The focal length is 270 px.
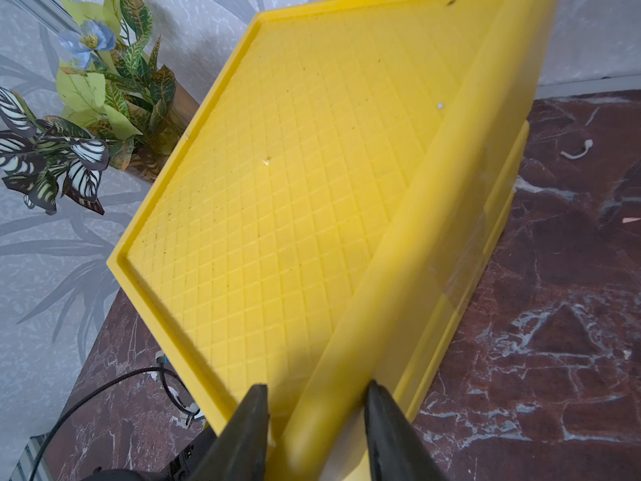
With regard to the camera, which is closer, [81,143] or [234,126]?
[234,126]

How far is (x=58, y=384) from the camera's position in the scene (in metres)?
0.577

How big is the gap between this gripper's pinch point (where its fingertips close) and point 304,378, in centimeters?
0.7

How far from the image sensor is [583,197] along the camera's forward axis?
26.2cm

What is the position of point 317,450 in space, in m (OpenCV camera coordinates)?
(-0.001, 0.054, 0.073)

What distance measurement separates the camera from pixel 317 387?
77 mm

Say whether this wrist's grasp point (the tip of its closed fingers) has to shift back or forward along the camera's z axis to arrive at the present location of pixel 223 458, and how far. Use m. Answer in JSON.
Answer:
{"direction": "back", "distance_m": 0.033}

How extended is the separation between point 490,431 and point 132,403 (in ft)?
1.715

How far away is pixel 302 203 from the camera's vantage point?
126 mm

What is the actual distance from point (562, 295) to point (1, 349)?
875 mm

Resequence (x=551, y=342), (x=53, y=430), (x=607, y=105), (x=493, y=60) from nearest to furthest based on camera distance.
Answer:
(x=493, y=60)
(x=551, y=342)
(x=607, y=105)
(x=53, y=430)

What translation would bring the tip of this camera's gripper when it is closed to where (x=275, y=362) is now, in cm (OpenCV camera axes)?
(-1.6, -0.8, 0.8)

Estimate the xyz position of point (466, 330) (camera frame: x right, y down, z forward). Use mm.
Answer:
(143, 83, 268)

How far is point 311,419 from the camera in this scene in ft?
0.244

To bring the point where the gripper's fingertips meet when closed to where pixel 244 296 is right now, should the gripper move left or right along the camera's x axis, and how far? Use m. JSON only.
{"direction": "left", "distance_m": 0.034}

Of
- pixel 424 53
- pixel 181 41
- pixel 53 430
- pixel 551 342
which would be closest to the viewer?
pixel 424 53

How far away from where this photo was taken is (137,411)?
1.430ft

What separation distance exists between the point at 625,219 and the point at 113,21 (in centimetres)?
63.4

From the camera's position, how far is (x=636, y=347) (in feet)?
0.701

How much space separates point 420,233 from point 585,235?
0.266m

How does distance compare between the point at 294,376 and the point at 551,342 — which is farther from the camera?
the point at 551,342

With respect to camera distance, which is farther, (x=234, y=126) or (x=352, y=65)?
(x=234, y=126)

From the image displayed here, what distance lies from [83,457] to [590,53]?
895 mm

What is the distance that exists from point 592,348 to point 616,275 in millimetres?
62

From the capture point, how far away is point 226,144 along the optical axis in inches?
6.76

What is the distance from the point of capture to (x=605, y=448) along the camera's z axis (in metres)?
0.203

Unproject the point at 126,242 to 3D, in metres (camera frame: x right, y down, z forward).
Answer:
(-0.135, 0.002, 0.185)
